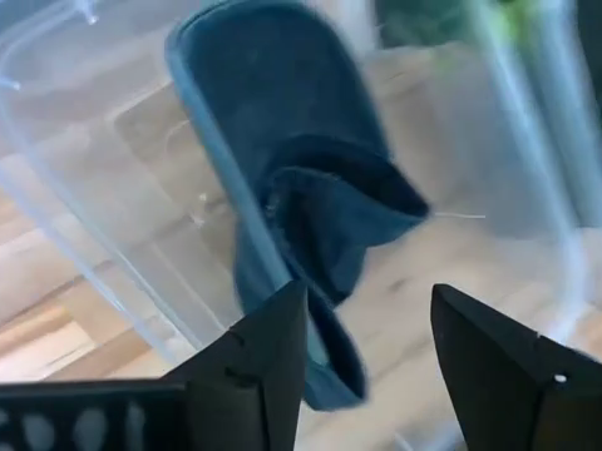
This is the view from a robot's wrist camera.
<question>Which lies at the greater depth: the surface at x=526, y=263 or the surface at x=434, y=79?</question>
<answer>the surface at x=526, y=263</answer>
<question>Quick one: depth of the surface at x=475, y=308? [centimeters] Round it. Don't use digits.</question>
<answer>eight centimetres</answer>
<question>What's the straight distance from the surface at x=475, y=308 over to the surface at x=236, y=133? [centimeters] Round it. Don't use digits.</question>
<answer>sixteen centimetres</answer>
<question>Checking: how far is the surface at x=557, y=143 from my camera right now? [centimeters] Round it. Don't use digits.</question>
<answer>twenty-one centimetres</answer>
